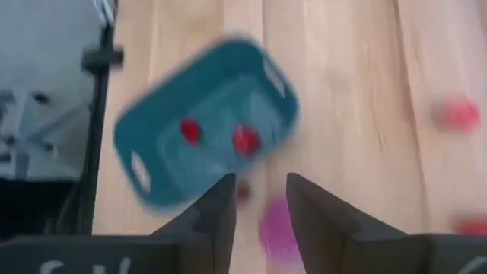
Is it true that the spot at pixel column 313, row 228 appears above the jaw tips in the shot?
No

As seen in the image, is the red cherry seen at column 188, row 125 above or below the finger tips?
Above

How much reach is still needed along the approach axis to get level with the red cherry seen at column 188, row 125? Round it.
15 cm

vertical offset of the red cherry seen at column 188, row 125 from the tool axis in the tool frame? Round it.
Down: 2 cm

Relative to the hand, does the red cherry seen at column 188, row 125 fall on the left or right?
Left

